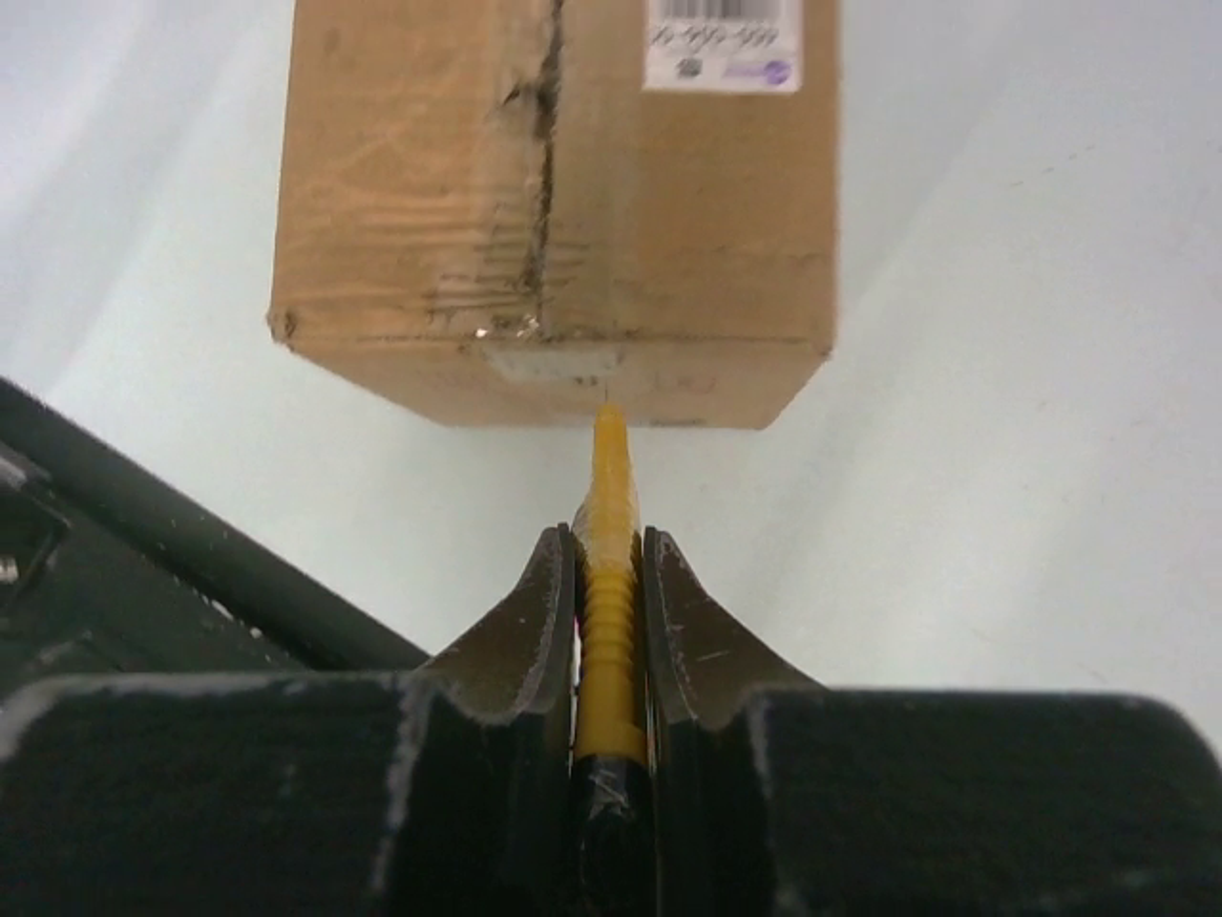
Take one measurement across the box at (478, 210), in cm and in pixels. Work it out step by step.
True size ≈ 18.5 cm
Edges: (279, 208), (836, 215)
Apparent size = sqrt((836 - 279)^2 + (215 - 208)^2) = 557 px
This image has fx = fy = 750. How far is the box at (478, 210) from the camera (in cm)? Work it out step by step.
Depth = focal length * true size / apparent size = 750 * 18.5 / 557 = 24.9 cm
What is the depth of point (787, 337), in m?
0.235
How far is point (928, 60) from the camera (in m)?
0.431
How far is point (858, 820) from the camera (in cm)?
3.1
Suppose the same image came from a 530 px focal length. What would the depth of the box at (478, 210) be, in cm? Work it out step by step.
Depth = focal length * true size / apparent size = 530 * 18.5 / 557 = 17.6 cm
